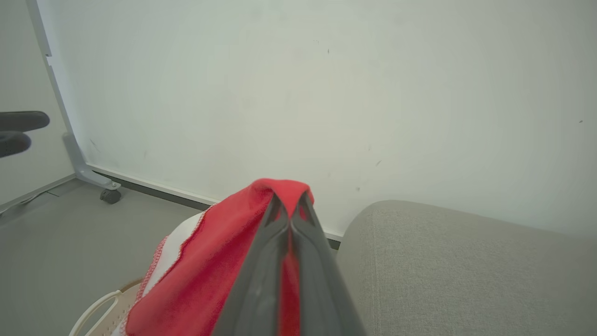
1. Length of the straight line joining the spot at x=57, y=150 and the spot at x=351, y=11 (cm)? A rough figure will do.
The spot at x=57, y=150 and the spot at x=351, y=11 are 110cm apart.
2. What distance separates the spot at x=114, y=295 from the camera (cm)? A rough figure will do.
The spot at x=114, y=295 has a depth from the camera of 45cm.
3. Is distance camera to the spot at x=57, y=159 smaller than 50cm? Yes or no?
no
